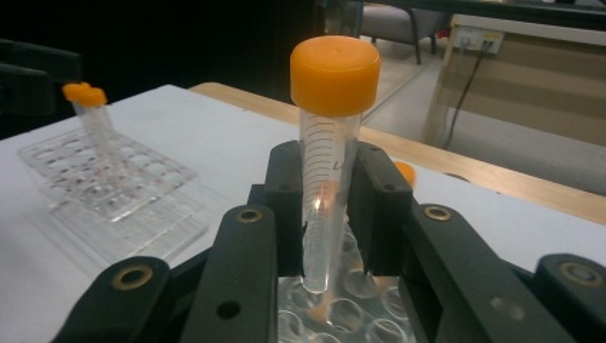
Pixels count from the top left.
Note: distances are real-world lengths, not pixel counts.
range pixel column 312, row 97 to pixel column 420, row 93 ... 2.78 m
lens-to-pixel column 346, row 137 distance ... 0.08 m
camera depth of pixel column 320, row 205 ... 0.09 m
